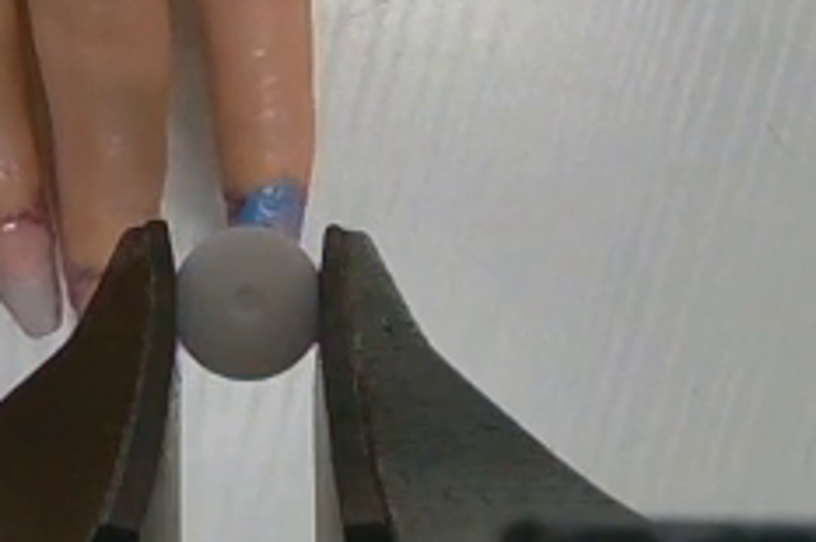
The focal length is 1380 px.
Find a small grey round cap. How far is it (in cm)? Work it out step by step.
Pixel: (246, 281)
Opposite edges: (248, 229), (248, 379)
Apparent size = 379 - 229 = 150 px
Actual size ~ 1.5 cm
Depth = focal length * actual size / apparent size = 1380 * 1.5 / 150 = 13.8 cm
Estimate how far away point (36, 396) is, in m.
0.098
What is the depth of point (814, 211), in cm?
23.1
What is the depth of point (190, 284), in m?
0.135
